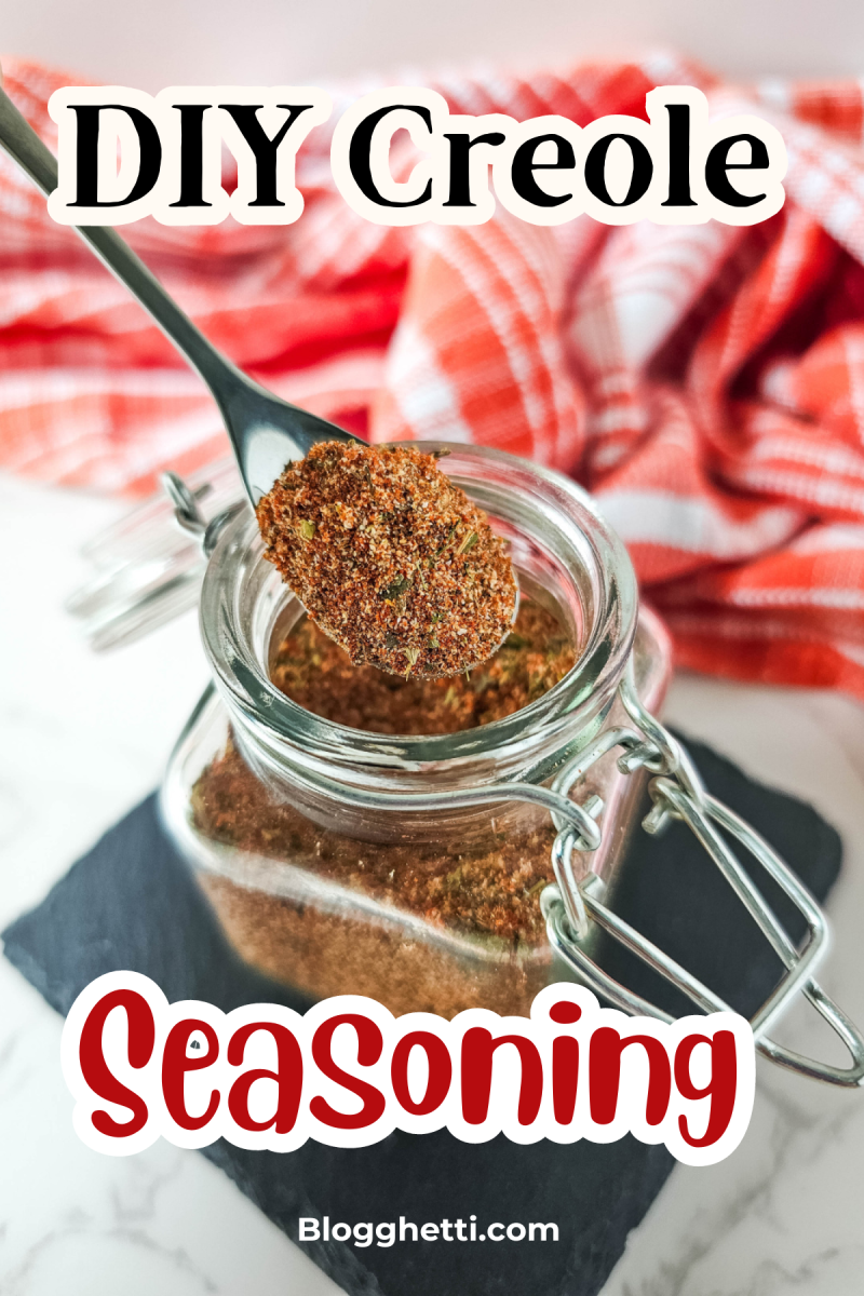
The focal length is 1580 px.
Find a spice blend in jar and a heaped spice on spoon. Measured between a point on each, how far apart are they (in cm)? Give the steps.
Spice blend in jar: at (390, 871), depth ≈ 21.9 cm
Heaped spice on spoon: at (391, 557), depth ≈ 21.2 cm
Offset across the image ≈ 4.3 cm
Depth offset = 21.9 − 21.2 = 0.7 cm
Total distance = √(offset across the image² + depth offset²) = √(4.3² + 0.7²) = 4.4 cm
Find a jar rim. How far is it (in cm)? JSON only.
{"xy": [437, 750], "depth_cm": 20.1}
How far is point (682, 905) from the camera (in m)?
0.254
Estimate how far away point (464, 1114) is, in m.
0.231
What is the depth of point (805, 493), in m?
0.328
